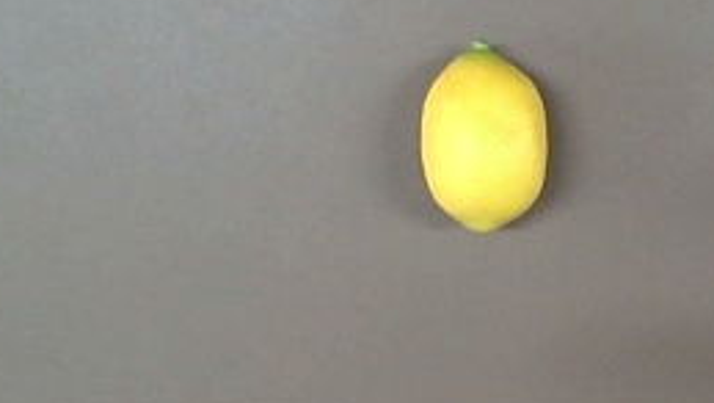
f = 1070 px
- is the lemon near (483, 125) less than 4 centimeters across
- No.
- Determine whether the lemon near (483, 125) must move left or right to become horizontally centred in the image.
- Left.
